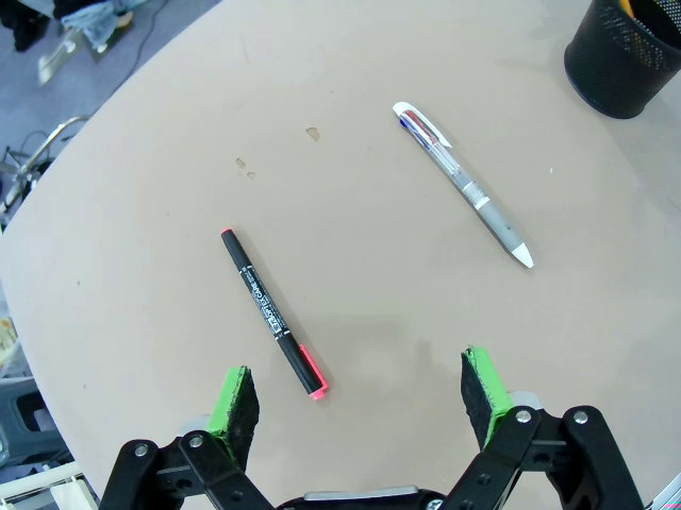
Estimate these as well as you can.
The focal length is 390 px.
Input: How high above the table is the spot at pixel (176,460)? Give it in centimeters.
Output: 16.2 cm
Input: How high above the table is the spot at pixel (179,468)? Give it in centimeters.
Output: 16.4 cm
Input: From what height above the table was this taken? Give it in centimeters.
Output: 24.8 cm
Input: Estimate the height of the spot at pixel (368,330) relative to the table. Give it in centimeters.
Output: 0.0 cm
